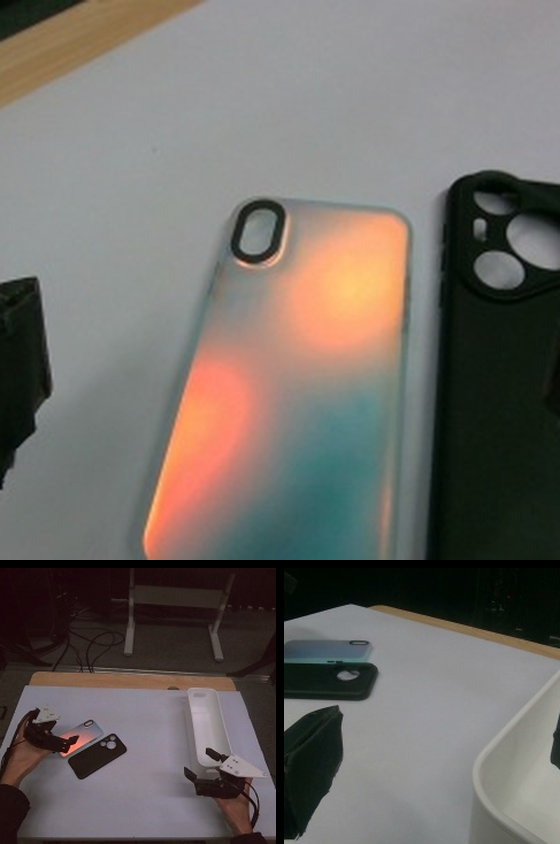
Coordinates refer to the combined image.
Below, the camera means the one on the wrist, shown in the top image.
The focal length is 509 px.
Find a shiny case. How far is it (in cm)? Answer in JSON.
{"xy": [292, 374], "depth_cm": 17.9}
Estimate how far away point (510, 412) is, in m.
0.159
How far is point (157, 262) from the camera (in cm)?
21.3
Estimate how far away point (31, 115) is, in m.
0.270
